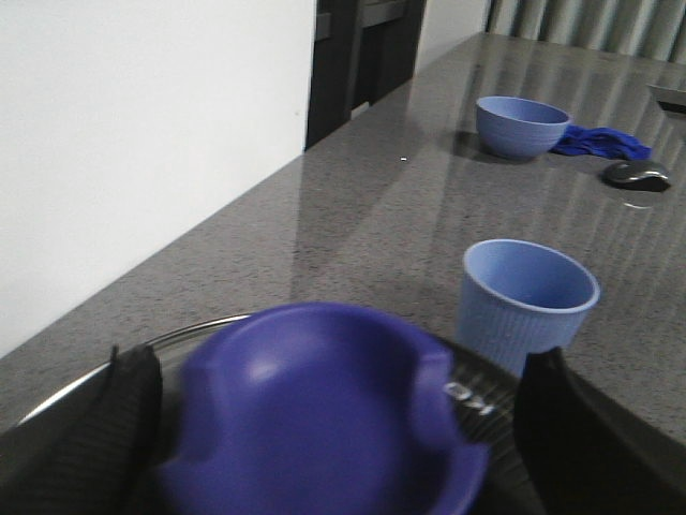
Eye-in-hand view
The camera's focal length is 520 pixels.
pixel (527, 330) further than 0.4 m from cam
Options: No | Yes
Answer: No
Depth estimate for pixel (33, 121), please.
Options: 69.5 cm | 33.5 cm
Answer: 33.5 cm
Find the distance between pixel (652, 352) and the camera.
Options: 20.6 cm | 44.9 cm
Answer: 44.9 cm
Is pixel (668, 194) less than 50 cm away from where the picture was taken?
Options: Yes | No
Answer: No
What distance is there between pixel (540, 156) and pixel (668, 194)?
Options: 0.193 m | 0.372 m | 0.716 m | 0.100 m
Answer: 0.193 m
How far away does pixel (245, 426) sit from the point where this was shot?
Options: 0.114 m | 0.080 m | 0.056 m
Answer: 0.114 m
